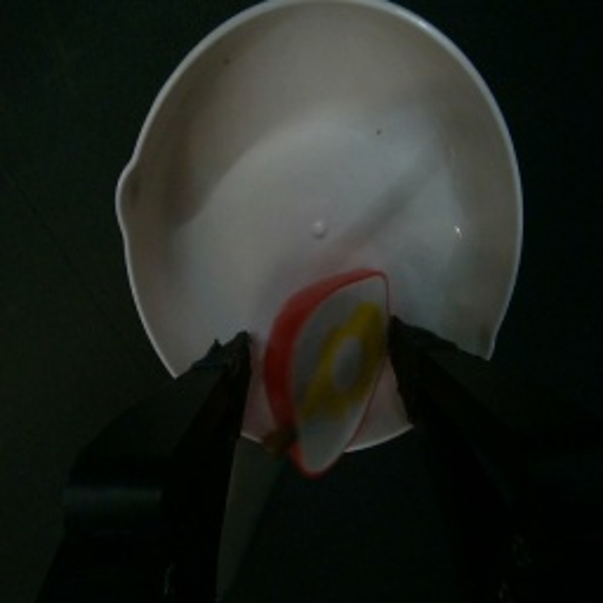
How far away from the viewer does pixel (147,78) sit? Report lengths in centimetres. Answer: 12.8 centimetres
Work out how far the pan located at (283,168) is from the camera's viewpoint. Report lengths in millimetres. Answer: 132 millimetres
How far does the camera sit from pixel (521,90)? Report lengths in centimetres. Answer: 13.6 centimetres
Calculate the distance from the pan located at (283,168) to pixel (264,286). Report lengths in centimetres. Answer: 3.3 centimetres
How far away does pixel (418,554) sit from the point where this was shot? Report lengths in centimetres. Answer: 18.1 centimetres
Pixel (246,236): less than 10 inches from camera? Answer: Yes
